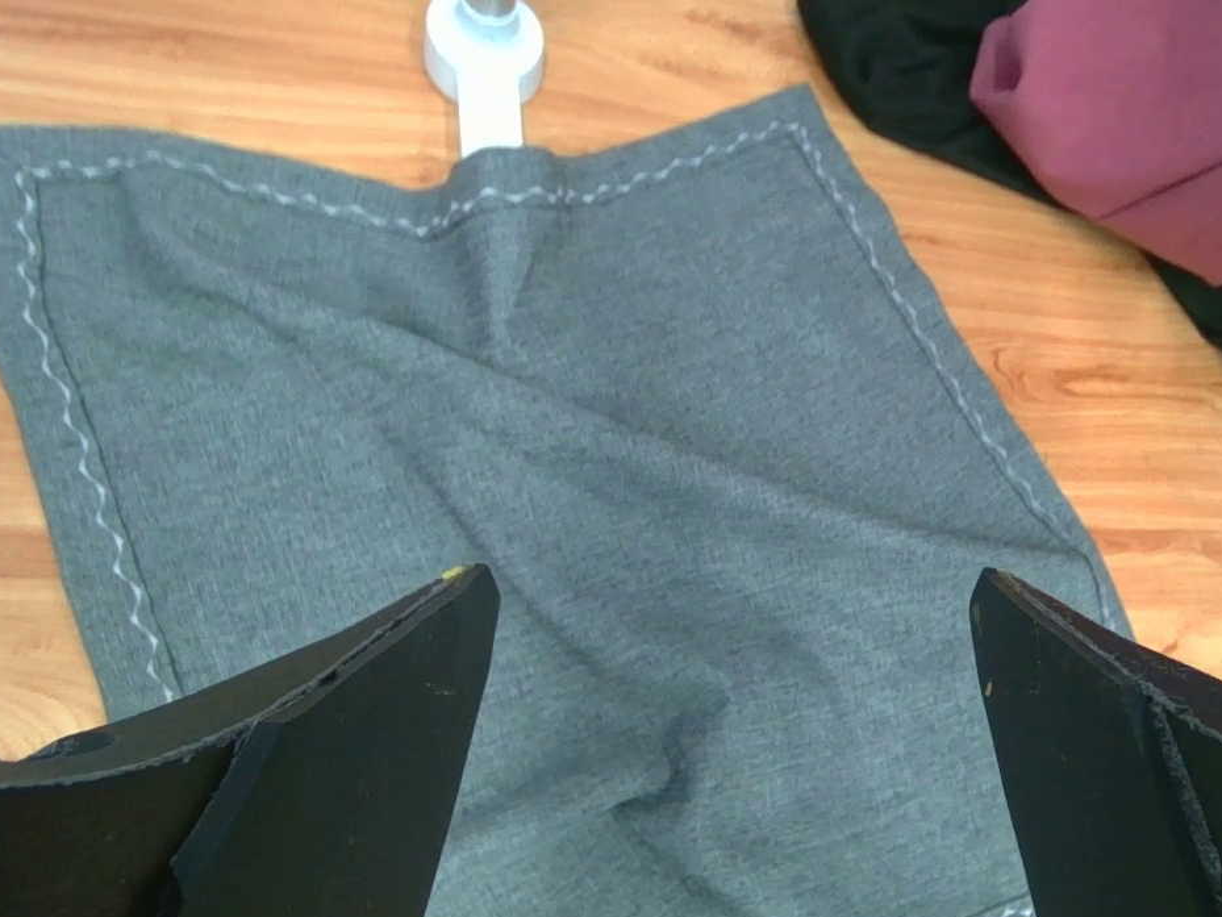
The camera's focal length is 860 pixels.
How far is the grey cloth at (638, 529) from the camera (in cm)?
40.6
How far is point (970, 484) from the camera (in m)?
0.462
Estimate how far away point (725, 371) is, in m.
0.441
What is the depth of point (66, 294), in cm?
36.7
